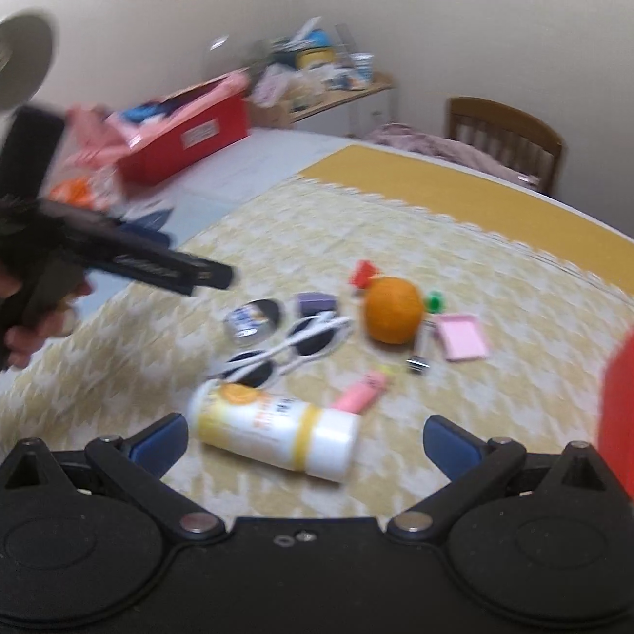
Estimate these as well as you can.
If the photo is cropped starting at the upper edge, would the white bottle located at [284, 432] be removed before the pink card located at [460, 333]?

no

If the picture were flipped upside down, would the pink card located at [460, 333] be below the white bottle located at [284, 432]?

yes

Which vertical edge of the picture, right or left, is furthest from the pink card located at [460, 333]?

left

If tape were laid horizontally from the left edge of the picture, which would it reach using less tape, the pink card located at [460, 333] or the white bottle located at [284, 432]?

the white bottle

